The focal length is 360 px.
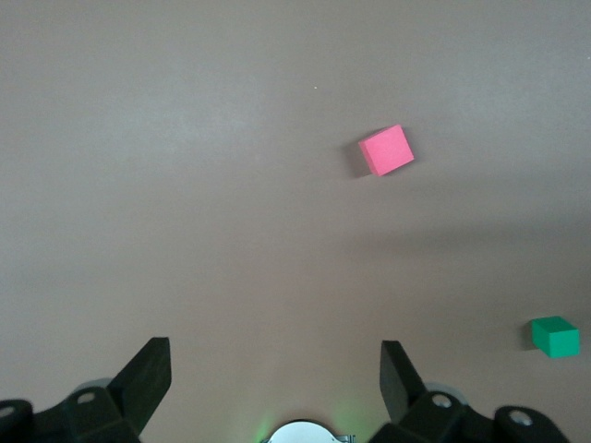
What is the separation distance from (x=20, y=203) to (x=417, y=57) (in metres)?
0.735

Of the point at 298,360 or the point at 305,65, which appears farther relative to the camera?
the point at 298,360

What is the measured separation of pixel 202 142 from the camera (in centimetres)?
60.8

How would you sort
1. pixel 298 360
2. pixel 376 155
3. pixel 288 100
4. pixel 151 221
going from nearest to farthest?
pixel 376 155, pixel 288 100, pixel 151 221, pixel 298 360

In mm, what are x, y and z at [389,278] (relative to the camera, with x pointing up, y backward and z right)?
(-96, -652, 166)

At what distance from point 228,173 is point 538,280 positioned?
589 millimetres

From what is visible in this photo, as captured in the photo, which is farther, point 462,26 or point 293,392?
point 293,392

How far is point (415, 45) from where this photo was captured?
0.564m

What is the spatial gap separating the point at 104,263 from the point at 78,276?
6.0 cm

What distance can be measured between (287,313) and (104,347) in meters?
0.373

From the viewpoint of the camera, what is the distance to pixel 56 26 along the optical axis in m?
0.575

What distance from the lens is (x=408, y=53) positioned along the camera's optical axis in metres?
0.567

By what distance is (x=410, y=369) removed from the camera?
12.6cm

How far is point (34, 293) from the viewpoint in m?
0.682

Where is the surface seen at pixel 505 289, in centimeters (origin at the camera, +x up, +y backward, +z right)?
(-11.7, -65.1, 37.9)

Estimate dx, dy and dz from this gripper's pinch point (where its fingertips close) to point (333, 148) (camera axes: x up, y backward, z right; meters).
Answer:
(0.193, -0.439, 0.070)

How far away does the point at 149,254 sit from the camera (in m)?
0.657

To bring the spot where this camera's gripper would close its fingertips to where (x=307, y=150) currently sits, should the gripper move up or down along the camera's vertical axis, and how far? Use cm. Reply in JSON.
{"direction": "up", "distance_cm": 18.8}

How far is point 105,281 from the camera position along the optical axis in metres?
0.672

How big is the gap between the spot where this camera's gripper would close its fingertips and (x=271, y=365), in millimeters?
579

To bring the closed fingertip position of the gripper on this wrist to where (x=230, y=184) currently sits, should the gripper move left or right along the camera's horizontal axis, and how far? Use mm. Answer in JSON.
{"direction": "left", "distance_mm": 108}

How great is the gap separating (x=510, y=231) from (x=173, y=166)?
1.971ft

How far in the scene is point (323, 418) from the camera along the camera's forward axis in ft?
2.380

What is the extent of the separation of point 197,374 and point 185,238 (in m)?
0.281

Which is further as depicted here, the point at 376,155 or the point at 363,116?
the point at 363,116

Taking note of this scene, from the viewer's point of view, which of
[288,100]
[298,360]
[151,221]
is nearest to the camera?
[288,100]

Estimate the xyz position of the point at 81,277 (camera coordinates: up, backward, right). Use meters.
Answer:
(-0.098, -0.671, -0.410)
